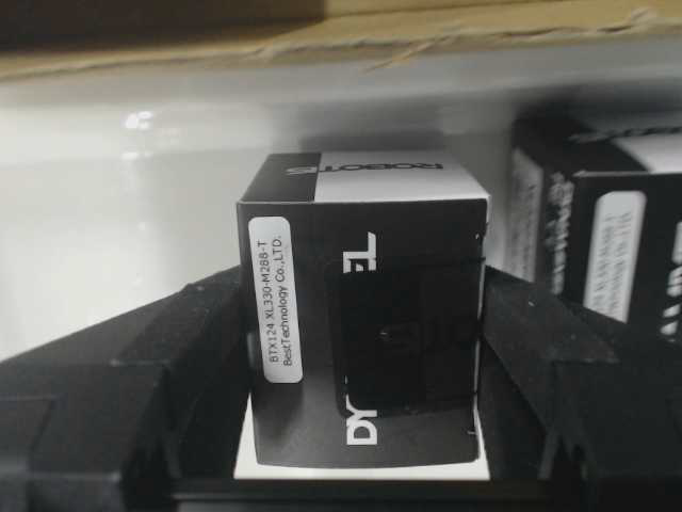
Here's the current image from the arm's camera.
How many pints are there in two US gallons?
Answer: 16 pints
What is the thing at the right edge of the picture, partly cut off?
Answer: A black and white product box
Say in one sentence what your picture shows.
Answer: Black gripper fingers are on either side of a small black and white product box, with a similar box to the right on a pale surface.
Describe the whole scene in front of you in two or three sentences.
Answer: A black box with white printing and a white label sits between your dark gripper fingers. Another box with a similar look is to its right, partly out of view. They are on a shiny, pale surface, and a brown cardboard-like edge runs along the top.
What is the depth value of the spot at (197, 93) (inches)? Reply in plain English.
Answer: The range from the camera to the spot at (197, 93) is 6.6 inches.
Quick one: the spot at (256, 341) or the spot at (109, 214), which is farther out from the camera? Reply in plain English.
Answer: In terms of distance to the camera, between the spot at (109, 214) and the spot at (256, 341) the larger belongs to the spot at (109, 214).
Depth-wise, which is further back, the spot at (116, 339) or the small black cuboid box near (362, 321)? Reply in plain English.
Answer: Between the spot at (116, 339) and the small black cuboid box near (362, 321), the greater distance from the camera belongs to the small black cuboid box near (362, 321).
